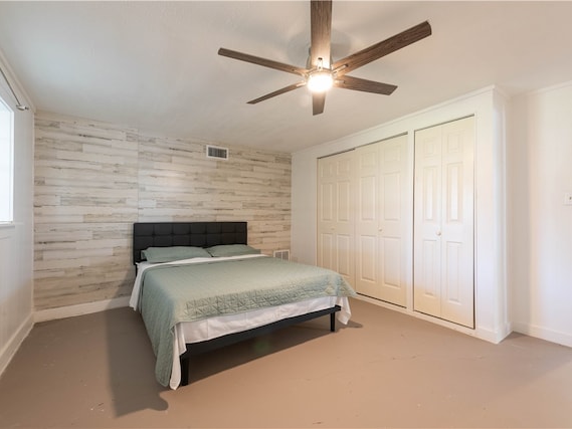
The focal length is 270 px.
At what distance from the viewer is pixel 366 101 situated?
9.28 ft

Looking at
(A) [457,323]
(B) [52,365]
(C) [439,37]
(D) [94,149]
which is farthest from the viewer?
(D) [94,149]

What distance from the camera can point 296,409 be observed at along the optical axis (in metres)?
1.71

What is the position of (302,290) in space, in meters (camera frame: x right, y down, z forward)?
(0.15, 0.70, 2.52)

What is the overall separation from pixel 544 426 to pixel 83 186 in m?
4.61

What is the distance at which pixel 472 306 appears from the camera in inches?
107

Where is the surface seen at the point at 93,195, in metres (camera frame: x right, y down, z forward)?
(-2.39, -0.24, 3.43)

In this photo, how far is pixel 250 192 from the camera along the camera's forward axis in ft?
15.4

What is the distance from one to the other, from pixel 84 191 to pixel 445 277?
14.2 ft

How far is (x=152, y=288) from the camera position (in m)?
2.52

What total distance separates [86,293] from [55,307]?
1.03 ft

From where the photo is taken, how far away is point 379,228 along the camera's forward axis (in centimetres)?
367

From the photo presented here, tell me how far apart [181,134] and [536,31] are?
3798mm

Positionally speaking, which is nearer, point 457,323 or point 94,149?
point 457,323

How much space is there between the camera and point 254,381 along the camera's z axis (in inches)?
79.1

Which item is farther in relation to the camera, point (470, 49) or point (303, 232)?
point (303, 232)

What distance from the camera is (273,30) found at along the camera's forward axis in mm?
1732

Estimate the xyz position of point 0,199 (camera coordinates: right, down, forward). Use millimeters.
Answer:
(-2372, -126, 2302)

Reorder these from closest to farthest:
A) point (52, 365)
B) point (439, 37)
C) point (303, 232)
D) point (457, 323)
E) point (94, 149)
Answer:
point (439, 37)
point (52, 365)
point (457, 323)
point (94, 149)
point (303, 232)

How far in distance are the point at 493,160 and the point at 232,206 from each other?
347cm

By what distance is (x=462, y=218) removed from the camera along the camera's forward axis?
9.20 feet

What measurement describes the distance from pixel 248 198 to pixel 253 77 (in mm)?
2564
